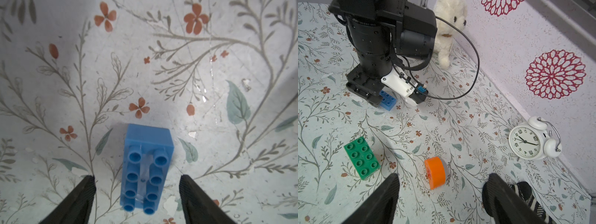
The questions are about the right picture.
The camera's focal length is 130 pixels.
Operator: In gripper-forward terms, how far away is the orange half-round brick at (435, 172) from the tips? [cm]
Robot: Something like 13.2 cm.
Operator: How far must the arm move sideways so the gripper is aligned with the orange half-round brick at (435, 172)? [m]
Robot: Looks like 0.020 m left.
